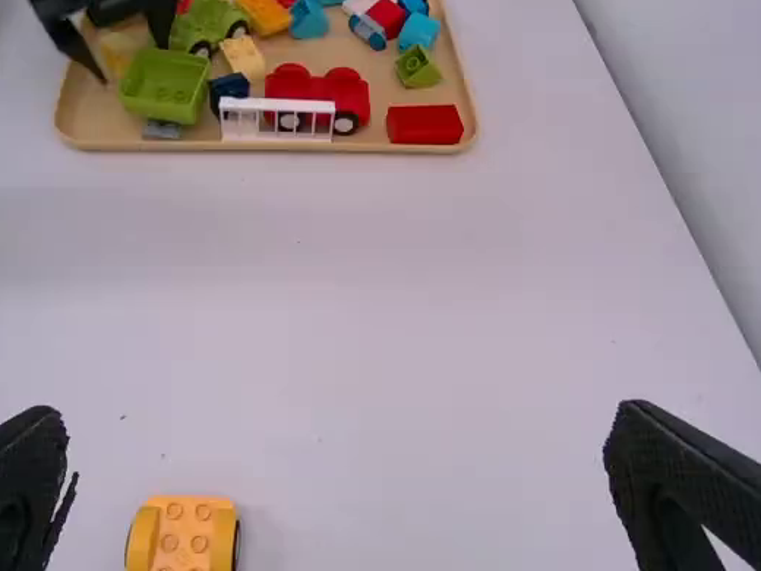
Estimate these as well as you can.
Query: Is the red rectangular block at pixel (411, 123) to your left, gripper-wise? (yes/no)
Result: No
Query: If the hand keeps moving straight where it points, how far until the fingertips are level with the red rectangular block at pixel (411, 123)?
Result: 43.1 cm
